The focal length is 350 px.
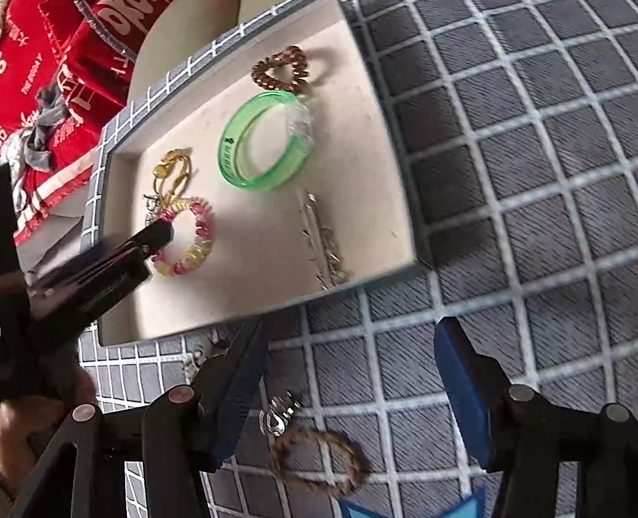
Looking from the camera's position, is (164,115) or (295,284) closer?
(295,284)

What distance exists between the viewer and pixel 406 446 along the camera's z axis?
0.530ft

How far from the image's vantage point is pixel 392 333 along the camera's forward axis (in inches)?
6.94

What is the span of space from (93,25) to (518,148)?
79.2 cm

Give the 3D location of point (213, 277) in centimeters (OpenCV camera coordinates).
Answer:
(-7.5, 1.4, 24.4)

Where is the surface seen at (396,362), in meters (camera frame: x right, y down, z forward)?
(0.039, 0.054, 0.173)

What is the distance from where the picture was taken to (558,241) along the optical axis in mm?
138

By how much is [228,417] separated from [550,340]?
0.459ft

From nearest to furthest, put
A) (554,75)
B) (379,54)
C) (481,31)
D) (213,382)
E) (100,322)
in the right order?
(213,382) → (554,75) → (481,31) → (379,54) → (100,322)

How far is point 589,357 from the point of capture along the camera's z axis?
122 mm

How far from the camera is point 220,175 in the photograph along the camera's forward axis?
0.258 metres

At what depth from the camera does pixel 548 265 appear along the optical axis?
5.51 inches

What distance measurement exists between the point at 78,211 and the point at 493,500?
5.607 feet

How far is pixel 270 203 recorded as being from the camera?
22.6cm

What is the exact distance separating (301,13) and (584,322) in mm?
269

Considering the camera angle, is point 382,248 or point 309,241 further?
point 309,241

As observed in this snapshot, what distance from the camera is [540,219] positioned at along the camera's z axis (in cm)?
14.4

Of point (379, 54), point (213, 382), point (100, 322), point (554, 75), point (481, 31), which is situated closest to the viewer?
point (213, 382)

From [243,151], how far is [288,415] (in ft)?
0.607

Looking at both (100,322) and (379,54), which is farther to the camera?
(100,322)

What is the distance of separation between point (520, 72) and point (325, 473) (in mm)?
260

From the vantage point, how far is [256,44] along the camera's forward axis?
9.43 inches

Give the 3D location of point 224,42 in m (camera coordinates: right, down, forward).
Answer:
(-0.102, -0.220, 0.305)
